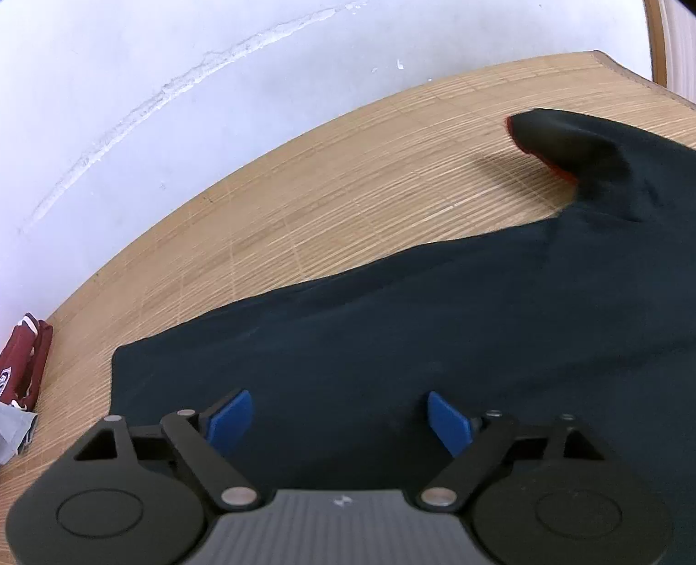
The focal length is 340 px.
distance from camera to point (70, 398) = 34.7 centimeters
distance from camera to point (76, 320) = 48.7 centimeters
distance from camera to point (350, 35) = 42.3 centimeters
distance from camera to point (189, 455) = 7.2 centimeters
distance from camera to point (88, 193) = 44.7 centimeters
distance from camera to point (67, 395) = 35.7 centimeters
